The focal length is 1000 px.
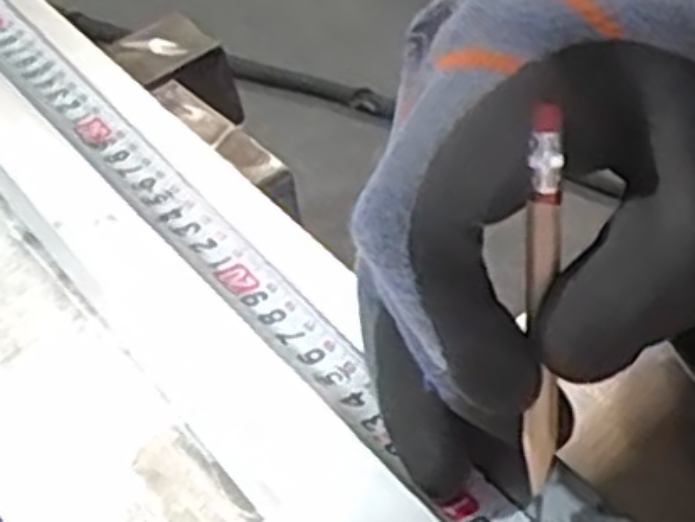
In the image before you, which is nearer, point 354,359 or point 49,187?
point 354,359

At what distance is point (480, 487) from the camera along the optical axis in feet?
0.807

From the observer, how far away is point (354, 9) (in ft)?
5.912

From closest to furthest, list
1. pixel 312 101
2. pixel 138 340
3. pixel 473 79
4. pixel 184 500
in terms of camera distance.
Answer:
pixel 473 79
pixel 184 500
pixel 138 340
pixel 312 101

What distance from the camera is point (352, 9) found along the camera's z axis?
70.80 inches

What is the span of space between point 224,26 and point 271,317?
1.492 m

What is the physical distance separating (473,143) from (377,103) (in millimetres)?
1352

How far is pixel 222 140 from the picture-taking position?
52.9 centimetres

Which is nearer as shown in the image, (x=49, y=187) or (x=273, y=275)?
(x=273, y=275)

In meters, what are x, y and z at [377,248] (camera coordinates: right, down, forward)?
(0.006, -0.002, 0.198)

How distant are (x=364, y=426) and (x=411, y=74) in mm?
93

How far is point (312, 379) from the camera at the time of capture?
27.4 cm

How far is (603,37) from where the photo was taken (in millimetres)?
206

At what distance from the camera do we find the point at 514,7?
20.4cm

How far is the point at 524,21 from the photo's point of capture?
0.662ft

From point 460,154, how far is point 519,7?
0.111 ft

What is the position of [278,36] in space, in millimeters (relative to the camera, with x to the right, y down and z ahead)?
(-118, -384, 1724)

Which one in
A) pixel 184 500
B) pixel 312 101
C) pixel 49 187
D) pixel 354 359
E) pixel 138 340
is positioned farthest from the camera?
pixel 312 101

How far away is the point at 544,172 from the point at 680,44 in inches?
1.68

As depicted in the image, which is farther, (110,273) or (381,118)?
(381,118)

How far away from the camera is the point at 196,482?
0.331 m

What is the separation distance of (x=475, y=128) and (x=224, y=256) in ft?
0.434

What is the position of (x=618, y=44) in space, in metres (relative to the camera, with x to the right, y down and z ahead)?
(0.056, -0.045, 0.206)
